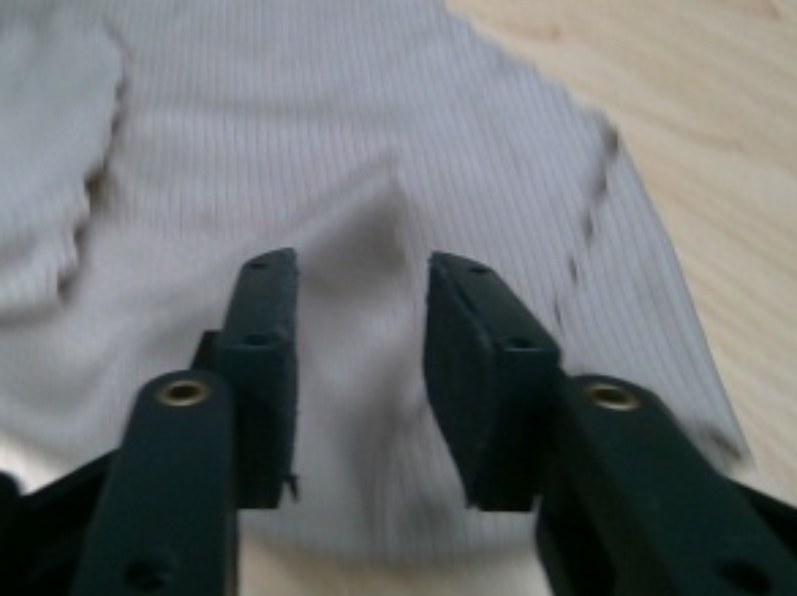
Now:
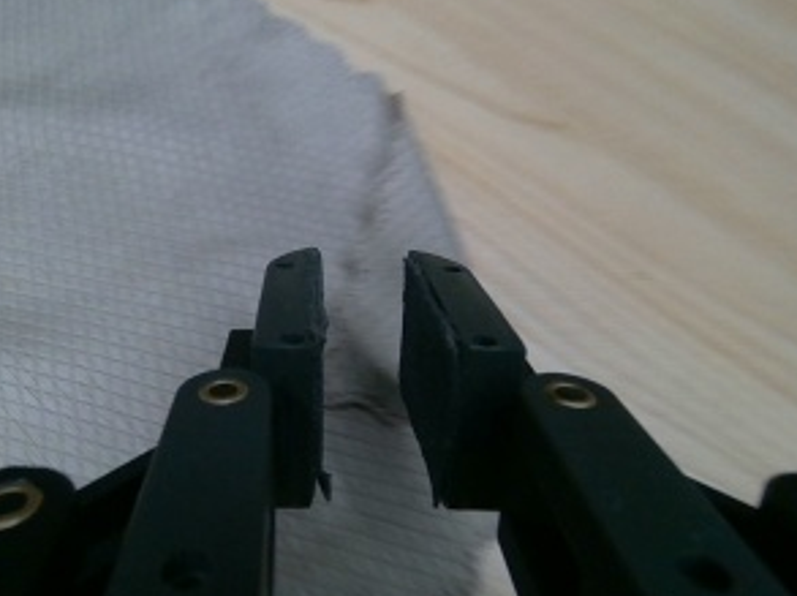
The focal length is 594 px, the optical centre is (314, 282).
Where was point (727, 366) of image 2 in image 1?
out of view
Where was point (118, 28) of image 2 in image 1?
[381, 63]
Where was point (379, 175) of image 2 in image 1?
[605, 200]
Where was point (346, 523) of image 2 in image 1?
hidden
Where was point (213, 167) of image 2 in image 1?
[467, 183]
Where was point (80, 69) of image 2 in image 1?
[354, 96]
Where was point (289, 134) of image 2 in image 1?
[528, 160]
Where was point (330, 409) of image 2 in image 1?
hidden
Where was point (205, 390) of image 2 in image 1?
on the gripper
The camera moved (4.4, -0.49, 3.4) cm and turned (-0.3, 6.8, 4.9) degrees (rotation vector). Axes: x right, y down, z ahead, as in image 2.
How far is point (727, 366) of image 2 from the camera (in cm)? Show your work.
Match in image 1: out of view, so can't triangulate
Depth by eye: about 12.8 cm
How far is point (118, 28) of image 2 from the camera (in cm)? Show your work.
Match in image 1: (381, 63)
Lens distortion: small
Without the rotation = (381, 63) rotated by (0.3, -6.8, -4.9) degrees = (291, 59)
Shift in x = 291 - 118 = 173 px
Pixels from centre = 291 - 314 = -23 px
Depth = (focal length * move right - pixels from centre * move ahead) / shift = (594 * 4.4 - (-23) * 3.4) / 173 = (2613.6 - (-78.2)) / 173 = 2691.8 / 173 = 15.6 cm
